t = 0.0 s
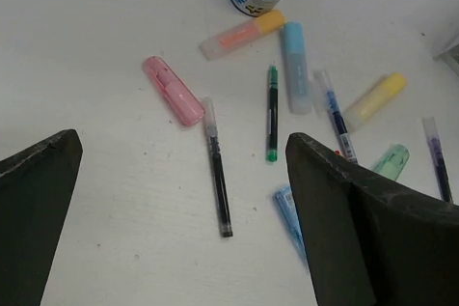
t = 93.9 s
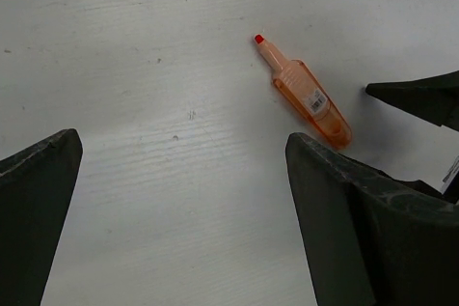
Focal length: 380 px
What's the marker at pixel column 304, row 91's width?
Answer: It's about 0.027 meters across.
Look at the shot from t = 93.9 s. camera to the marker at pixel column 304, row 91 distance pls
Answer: It's roughly 0.280 meters from the lens.
